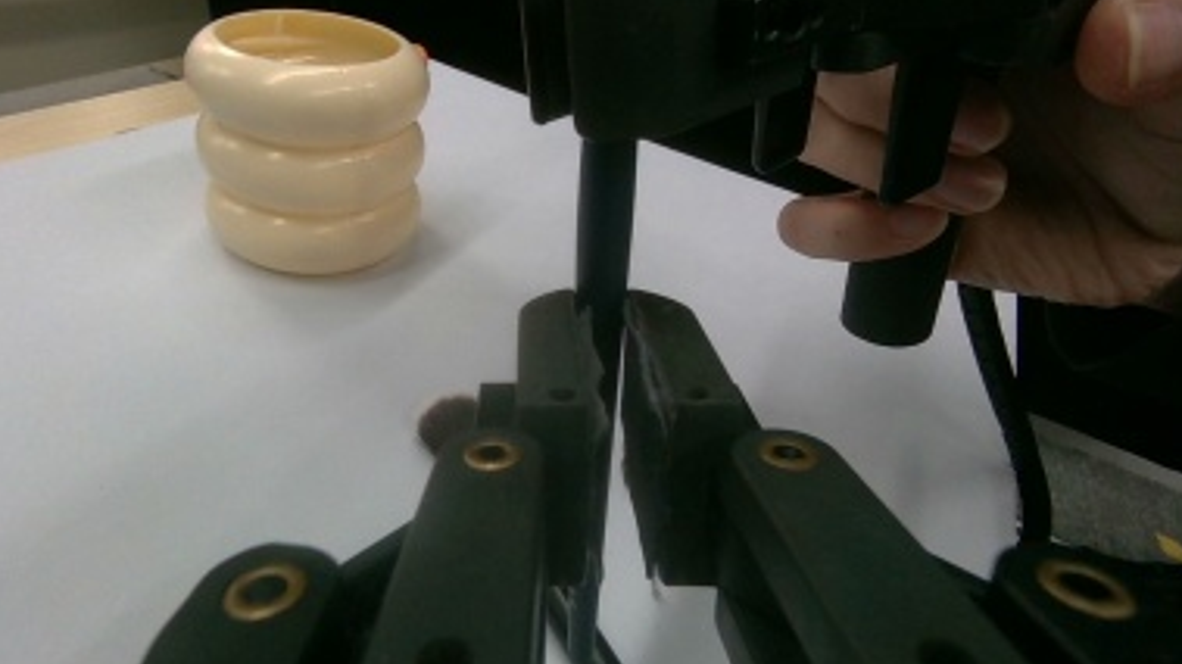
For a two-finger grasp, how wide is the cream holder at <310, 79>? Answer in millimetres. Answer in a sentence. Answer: The cream holder at <310, 79> has a width of 97 mm.
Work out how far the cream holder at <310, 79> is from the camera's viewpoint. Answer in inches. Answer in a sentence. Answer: The cream holder at <310, 79> lies at roughly 10.5 in from the camera.
